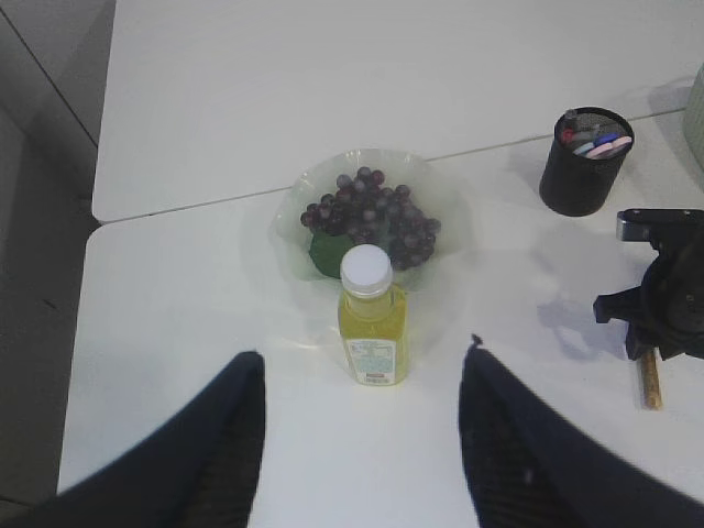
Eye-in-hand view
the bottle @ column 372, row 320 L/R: Right
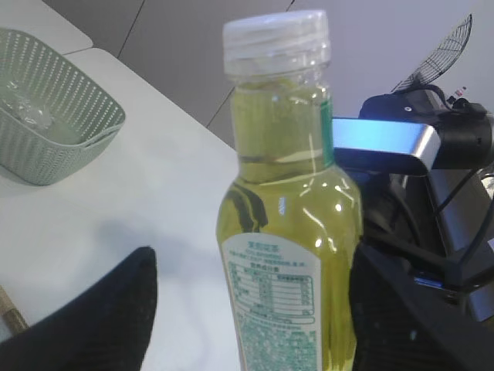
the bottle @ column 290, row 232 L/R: Right
